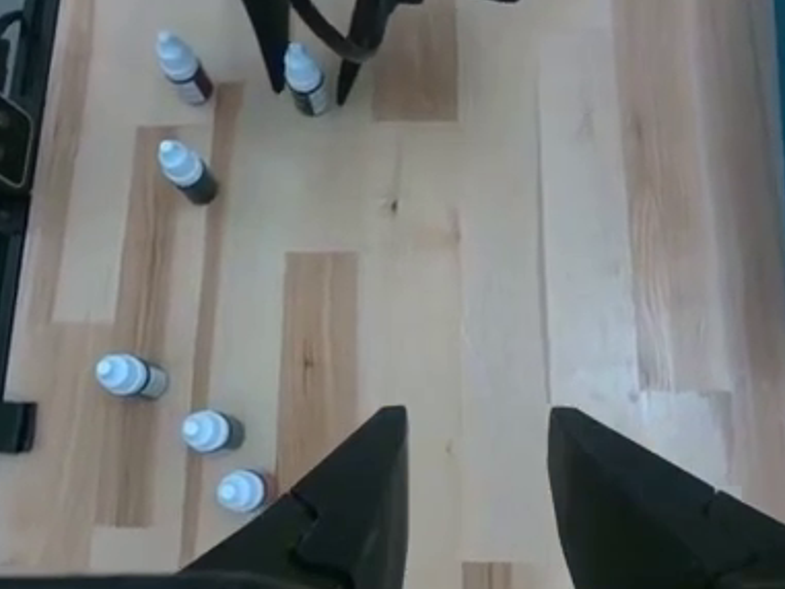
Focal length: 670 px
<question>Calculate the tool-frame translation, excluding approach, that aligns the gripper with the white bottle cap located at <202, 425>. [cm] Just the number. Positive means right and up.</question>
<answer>-10.3, -9.1</answer>
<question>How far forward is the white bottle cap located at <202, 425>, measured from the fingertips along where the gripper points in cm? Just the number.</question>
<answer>16.1</answer>
